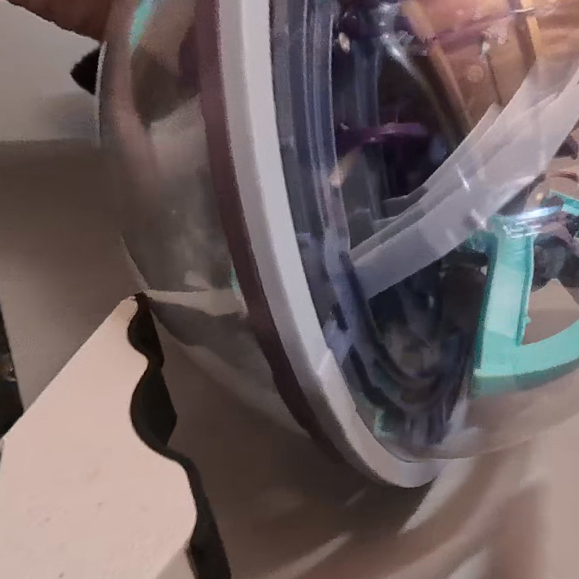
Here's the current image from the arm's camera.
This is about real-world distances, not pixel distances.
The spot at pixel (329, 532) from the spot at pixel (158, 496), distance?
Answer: 10.2cm
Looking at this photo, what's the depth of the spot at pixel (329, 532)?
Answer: 16.3cm
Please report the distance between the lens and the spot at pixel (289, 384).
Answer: 9.2cm
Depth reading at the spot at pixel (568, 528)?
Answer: 15.8cm
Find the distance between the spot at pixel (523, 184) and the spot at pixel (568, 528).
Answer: 13.4cm
